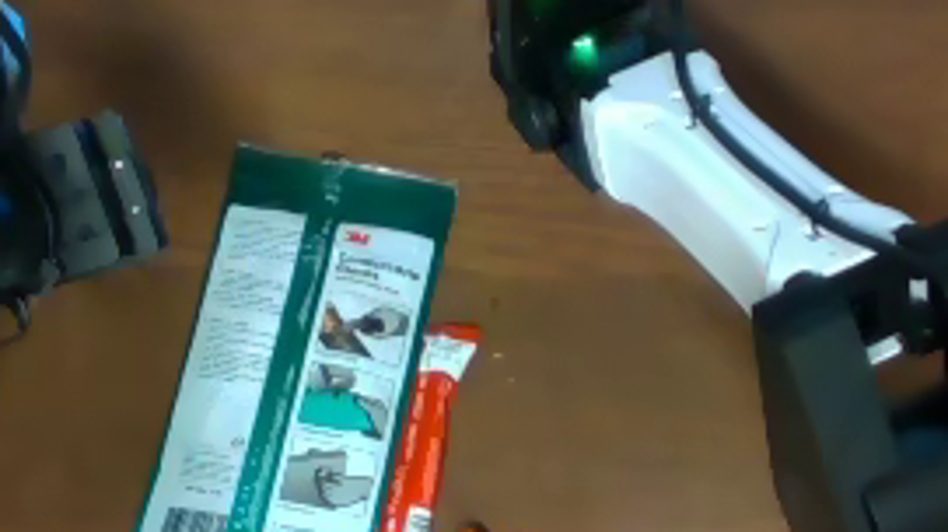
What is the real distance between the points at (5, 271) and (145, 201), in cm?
8.1
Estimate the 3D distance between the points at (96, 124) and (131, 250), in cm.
5.8
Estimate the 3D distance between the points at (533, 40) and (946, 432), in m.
0.289
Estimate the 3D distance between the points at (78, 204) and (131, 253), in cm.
3.5
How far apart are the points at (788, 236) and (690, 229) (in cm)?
7.5
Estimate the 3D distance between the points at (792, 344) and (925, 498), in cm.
8.2
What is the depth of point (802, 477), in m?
0.613
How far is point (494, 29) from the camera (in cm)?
79.9
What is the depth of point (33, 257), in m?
0.680
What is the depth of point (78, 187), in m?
0.694
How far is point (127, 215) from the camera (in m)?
0.715
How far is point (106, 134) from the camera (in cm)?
71.6
